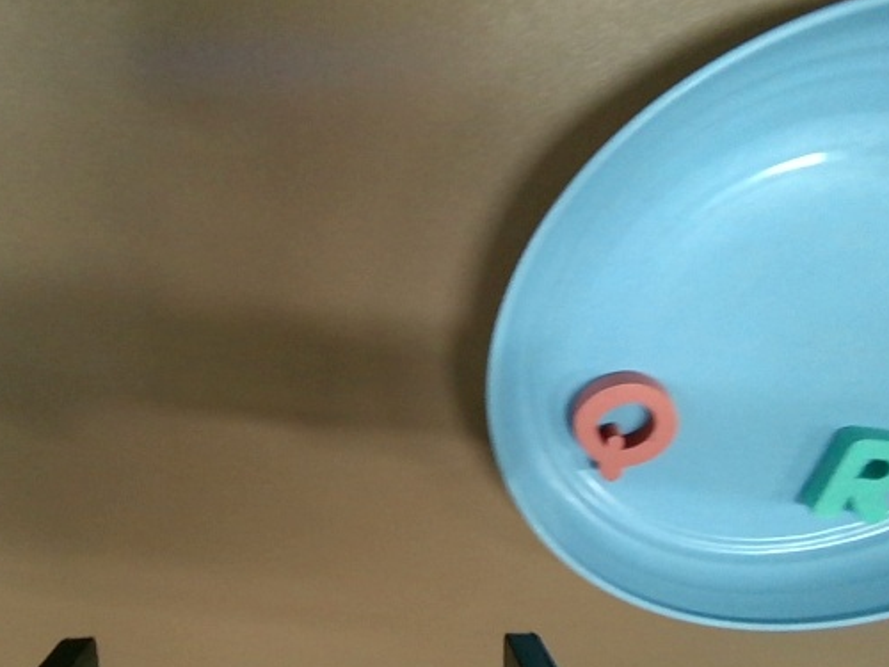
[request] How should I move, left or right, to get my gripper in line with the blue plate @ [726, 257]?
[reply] right
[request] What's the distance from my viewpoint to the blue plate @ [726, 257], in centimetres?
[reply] 20.2
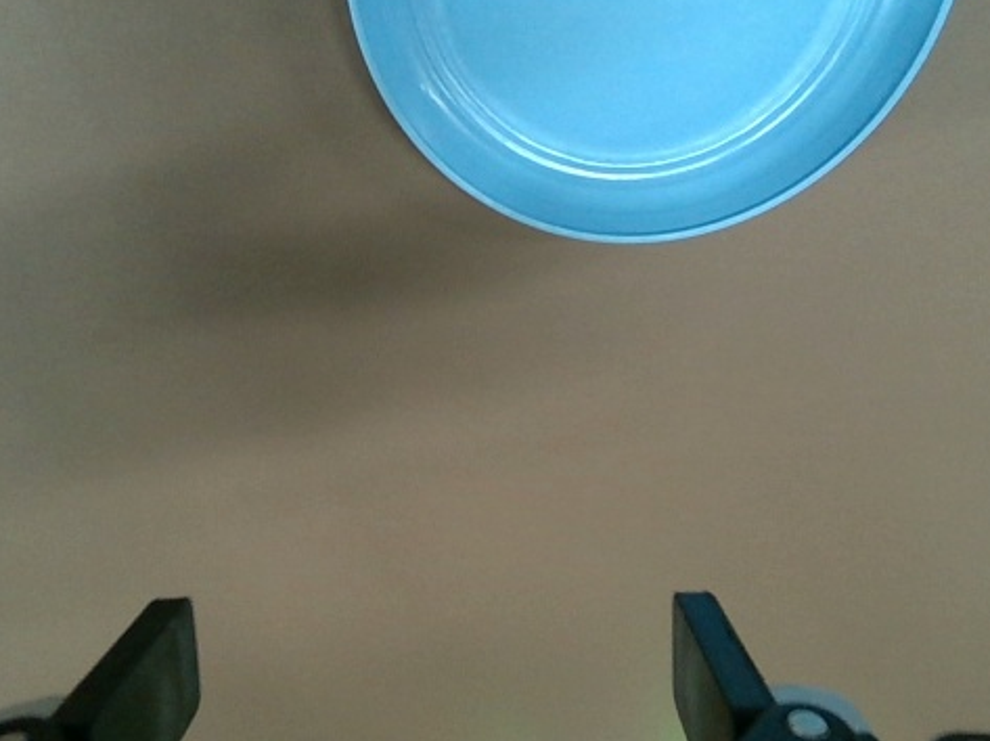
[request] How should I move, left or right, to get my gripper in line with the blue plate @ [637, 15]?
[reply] right
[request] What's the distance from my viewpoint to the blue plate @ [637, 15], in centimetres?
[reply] 28.4
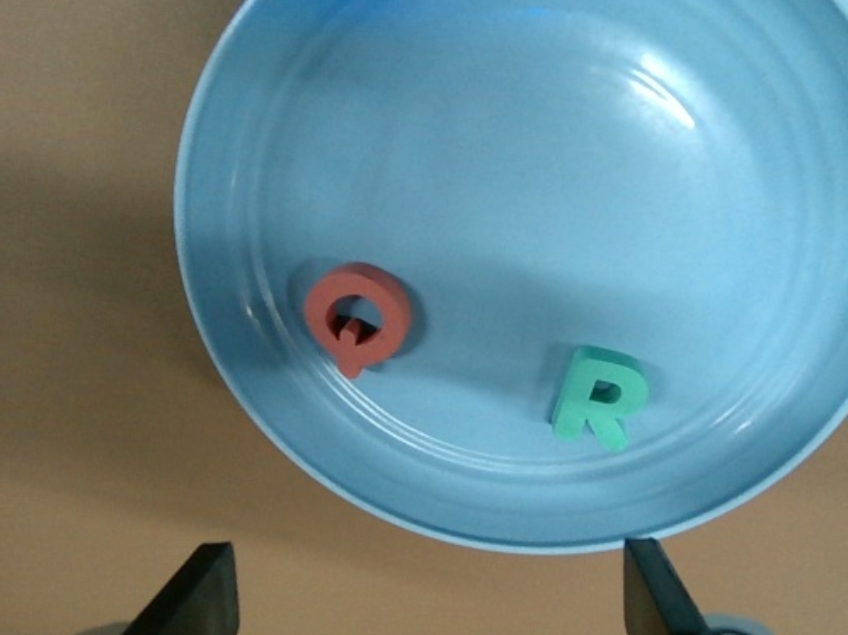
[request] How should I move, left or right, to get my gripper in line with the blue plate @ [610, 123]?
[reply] right
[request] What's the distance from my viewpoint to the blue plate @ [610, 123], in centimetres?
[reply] 17.9
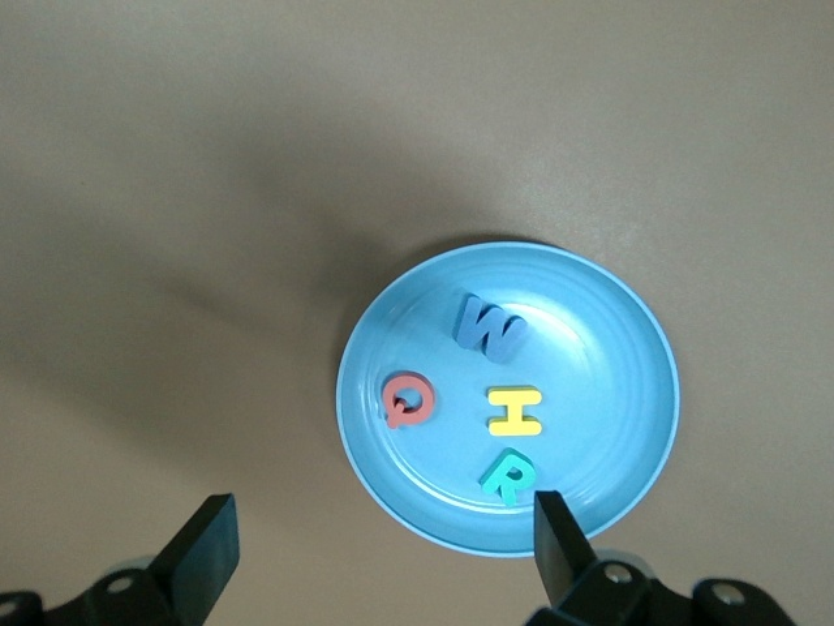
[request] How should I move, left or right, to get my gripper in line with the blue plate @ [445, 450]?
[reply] right
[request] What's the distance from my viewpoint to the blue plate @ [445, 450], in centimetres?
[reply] 32.4
